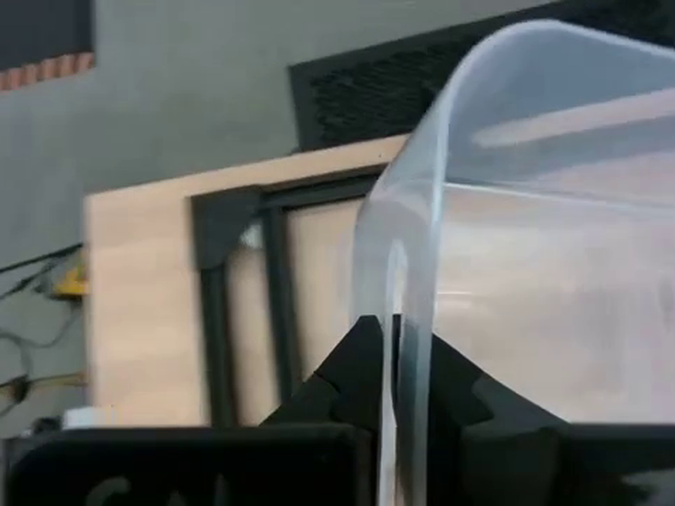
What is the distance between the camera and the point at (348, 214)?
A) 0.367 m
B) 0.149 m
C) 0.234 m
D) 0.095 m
A) 0.367 m
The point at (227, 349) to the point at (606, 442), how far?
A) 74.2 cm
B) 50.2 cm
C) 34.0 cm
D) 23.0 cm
C) 34.0 cm
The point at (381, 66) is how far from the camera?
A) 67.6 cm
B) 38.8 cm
A) 67.6 cm
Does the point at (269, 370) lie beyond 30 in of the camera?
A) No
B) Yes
A) No
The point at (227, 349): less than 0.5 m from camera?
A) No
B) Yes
B) Yes
